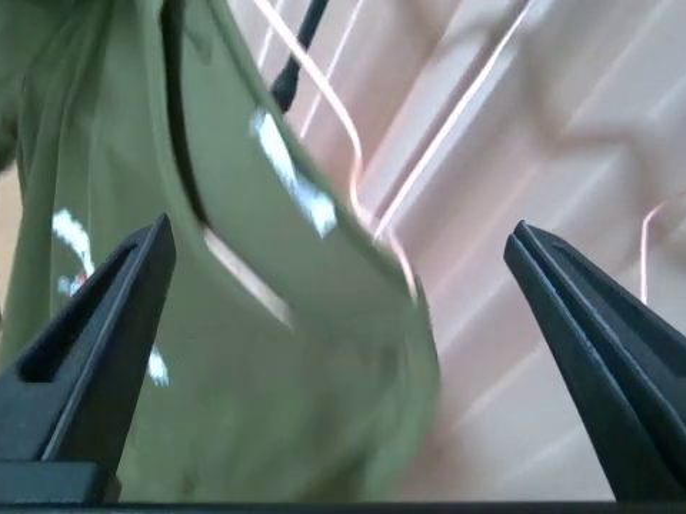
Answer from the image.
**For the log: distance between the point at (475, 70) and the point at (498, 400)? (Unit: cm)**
About 45.5 centimeters.

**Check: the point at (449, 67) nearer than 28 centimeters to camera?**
Nope

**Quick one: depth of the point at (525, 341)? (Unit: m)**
It's roughly 0.631 meters from the lens.

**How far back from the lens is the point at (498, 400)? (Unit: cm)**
69.2 centimeters, roughly.

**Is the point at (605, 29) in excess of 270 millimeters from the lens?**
Yep

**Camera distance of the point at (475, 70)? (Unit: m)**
It's about 0.557 meters away.

